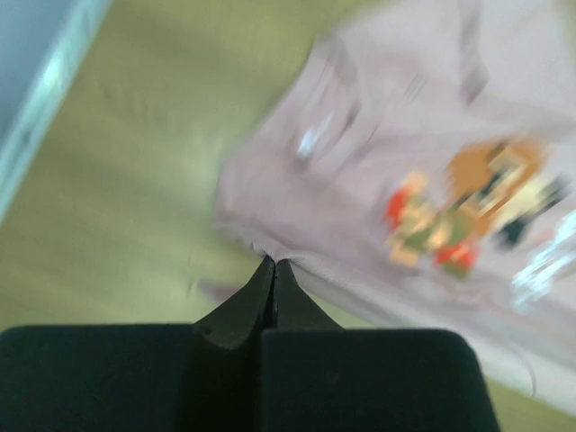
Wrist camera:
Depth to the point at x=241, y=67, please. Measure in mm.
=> 331 mm
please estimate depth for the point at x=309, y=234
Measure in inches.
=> 13.4 in
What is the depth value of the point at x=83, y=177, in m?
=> 0.319 m
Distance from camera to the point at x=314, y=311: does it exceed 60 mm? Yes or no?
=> yes
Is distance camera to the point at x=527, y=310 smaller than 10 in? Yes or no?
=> no
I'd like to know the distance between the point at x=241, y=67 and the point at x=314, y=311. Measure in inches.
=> 11.8 in
